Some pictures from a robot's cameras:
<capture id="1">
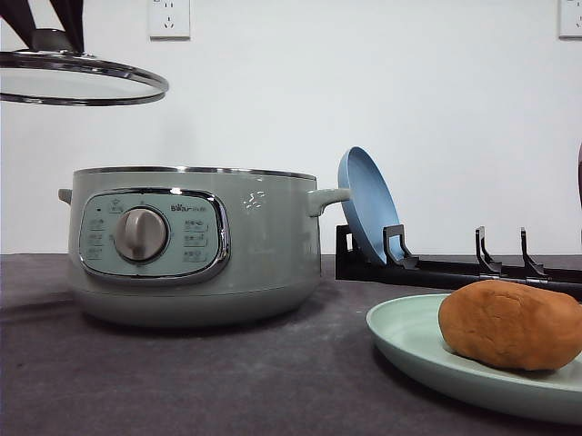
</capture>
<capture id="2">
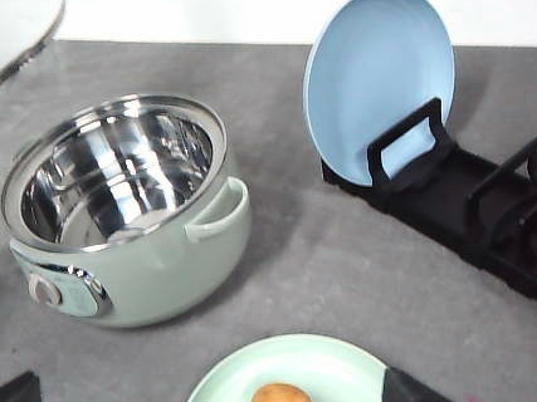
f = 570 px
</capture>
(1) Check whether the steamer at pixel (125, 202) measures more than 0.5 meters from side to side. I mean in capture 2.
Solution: No
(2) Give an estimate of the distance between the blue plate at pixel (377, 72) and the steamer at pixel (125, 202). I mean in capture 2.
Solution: ~0.316 meters
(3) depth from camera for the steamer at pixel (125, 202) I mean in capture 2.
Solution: ~0.663 meters
